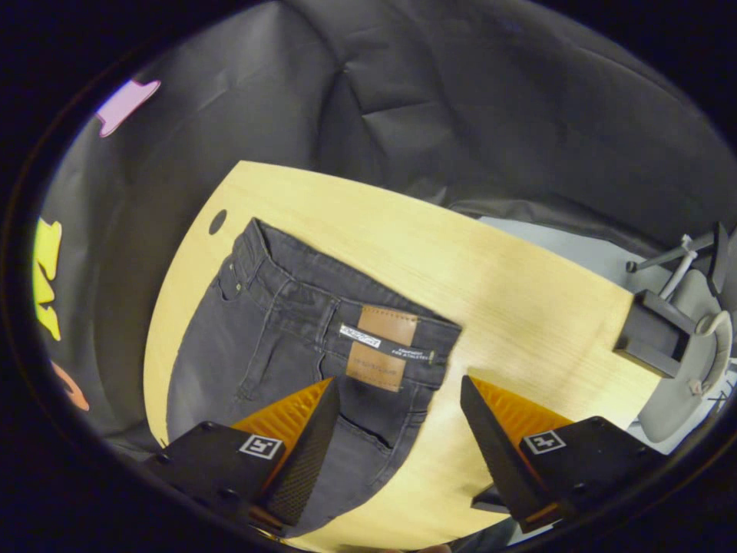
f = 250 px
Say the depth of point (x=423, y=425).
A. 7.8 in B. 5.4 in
B.
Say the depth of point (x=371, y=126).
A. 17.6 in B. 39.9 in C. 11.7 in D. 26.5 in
D.
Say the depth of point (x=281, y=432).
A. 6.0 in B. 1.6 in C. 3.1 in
C.
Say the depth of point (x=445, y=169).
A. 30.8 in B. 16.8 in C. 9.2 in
A.
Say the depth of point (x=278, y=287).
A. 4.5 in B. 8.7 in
B.
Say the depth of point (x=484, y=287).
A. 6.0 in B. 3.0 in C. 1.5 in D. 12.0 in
A.
